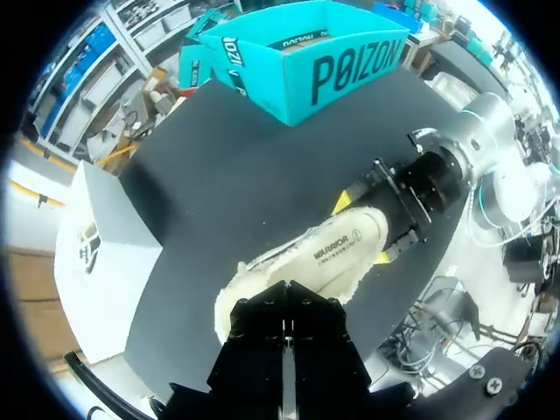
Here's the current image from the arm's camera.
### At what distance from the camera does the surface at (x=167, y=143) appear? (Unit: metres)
~0.33 metres

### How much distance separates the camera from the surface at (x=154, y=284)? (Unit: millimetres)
~266 millimetres

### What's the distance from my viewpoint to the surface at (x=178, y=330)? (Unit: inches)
~10 inches

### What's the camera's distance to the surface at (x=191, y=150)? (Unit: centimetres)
~32 centimetres

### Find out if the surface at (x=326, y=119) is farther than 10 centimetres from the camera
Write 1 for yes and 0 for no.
1

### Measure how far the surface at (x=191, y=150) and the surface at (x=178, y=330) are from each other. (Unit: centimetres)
~34 centimetres

